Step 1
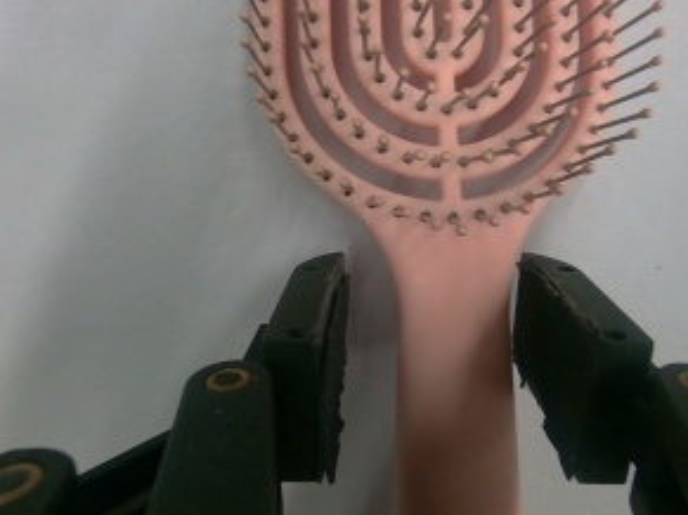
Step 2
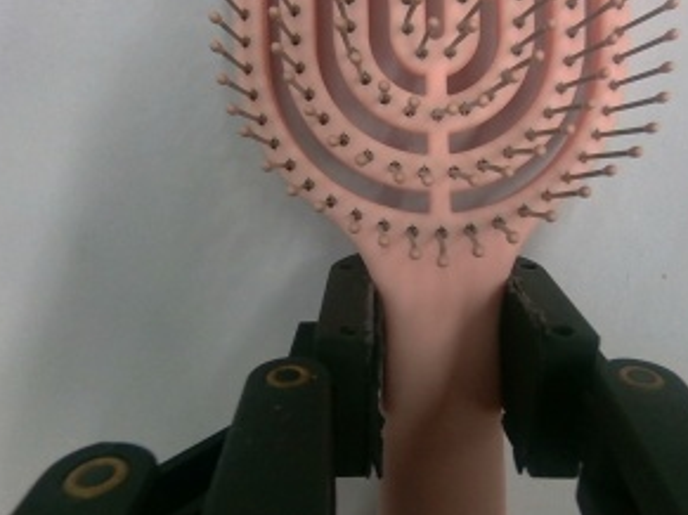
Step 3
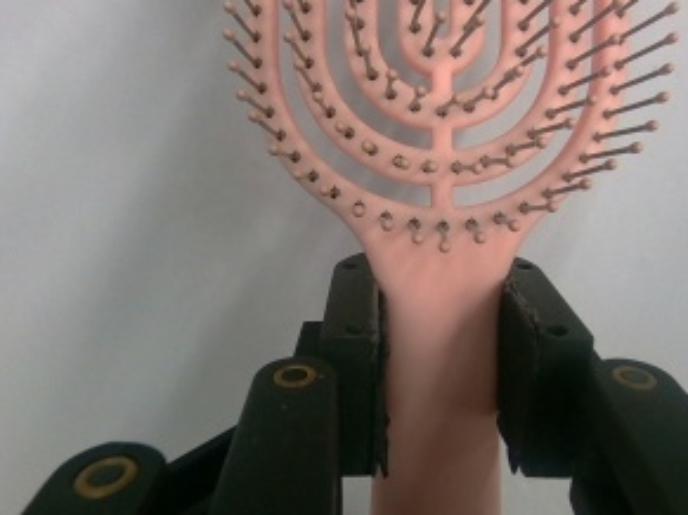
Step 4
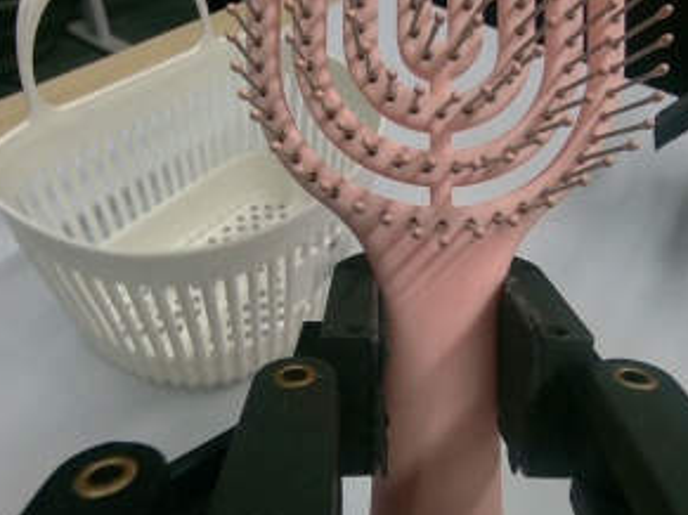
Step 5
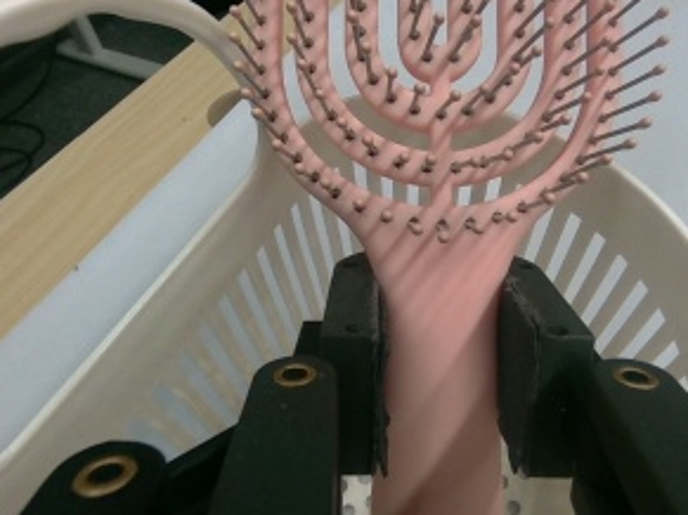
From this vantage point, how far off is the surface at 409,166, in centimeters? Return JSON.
{"answer_cm": 7.5}
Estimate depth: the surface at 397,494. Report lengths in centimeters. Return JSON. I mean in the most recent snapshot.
{"answer_cm": 8.8}
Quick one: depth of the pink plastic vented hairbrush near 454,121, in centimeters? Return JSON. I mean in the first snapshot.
{"answer_cm": 8.1}
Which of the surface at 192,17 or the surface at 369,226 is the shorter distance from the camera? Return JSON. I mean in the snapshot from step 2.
{"answer": "surface at 369,226"}
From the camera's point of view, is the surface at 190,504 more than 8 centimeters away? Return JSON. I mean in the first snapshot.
{"answer": false}
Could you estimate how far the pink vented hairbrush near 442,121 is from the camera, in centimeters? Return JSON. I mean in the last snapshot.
{"answer_cm": 7.4}
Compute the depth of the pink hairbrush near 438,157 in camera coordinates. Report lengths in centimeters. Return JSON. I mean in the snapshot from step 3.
{"answer_cm": 7.6}
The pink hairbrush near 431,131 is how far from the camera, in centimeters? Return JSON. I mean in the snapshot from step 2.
{"answer_cm": 7.4}
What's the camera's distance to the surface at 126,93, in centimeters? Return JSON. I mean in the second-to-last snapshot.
{"answer_cm": 22.7}
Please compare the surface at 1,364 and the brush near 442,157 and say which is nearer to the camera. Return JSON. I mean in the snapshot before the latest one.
{"answer": "brush near 442,157"}
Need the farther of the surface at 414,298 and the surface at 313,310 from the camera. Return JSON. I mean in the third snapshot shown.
{"answer": "surface at 313,310"}
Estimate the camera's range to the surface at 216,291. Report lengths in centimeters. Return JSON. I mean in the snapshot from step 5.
{"answer_cm": 12.5}
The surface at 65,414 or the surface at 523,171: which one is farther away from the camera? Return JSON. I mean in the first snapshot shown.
{"answer": "surface at 65,414"}
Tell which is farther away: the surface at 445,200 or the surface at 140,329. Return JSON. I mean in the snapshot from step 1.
{"answer": "surface at 140,329"}
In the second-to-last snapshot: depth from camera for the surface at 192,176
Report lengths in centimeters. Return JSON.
{"answer_cm": 28.8}
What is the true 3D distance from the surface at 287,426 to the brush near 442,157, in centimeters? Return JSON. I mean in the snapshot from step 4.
{"answer_cm": 4.3}
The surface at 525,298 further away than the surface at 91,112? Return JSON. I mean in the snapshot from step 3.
{"answer": false}
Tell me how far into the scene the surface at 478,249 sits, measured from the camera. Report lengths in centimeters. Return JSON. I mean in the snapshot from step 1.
{"answer_cm": 8.1}
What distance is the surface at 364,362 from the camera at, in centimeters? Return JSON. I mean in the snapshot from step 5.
{"answer_cm": 7.4}
